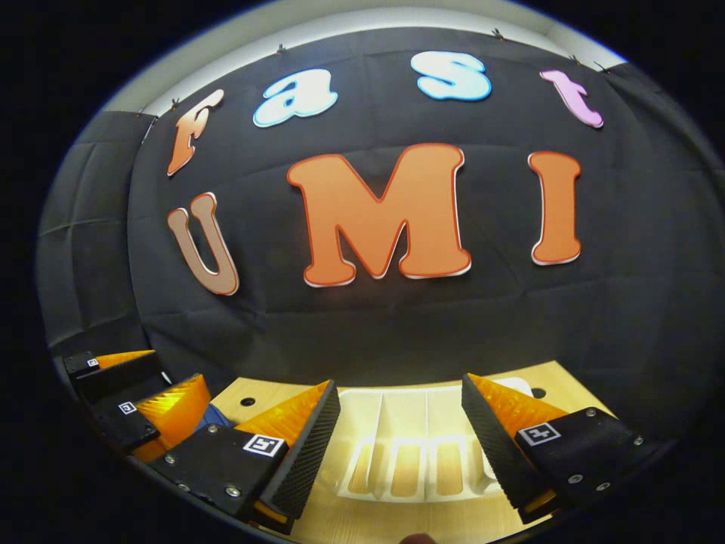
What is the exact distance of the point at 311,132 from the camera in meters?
0.451

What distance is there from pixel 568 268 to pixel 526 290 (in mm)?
135

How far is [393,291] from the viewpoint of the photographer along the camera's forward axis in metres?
0.512

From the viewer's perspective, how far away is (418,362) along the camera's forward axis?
57.1cm

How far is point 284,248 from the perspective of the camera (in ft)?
1.703

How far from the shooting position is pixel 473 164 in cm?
40.8

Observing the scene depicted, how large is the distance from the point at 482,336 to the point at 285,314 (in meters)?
0.488

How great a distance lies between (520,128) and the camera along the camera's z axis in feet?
1.209

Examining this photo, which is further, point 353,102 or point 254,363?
point 254,363

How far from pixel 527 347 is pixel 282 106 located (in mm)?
946

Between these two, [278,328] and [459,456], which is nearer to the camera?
[459,456]

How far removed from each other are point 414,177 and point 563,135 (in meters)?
0.424

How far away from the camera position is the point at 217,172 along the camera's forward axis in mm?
504

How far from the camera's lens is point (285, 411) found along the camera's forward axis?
103mm

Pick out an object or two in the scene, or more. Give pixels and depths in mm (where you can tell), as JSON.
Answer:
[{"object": "schoolbag", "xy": [211, 417]}, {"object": "bookshelf", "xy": [401, 446], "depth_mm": 372}]

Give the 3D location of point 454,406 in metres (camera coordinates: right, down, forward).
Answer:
(0.158, 0.275, 0.354)

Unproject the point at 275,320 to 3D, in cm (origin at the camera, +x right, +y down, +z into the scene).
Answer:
(-22.6, 13.9, 59.0)

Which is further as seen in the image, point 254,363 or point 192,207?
point 254,363
